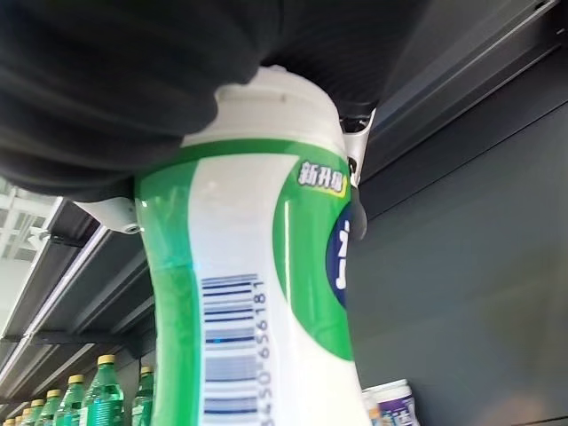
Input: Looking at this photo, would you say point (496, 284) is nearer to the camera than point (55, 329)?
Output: Yes
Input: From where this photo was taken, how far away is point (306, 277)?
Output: Approx. 2.5 in
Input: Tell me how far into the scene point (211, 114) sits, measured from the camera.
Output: Approx. 2.5 in
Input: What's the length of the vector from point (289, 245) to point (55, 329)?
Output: Approx. 33.0 in
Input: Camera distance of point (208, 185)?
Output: Approx. 2.5 in
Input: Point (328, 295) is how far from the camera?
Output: Approx. 2.6 in
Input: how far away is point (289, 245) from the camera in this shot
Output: Approx. 2.5 in
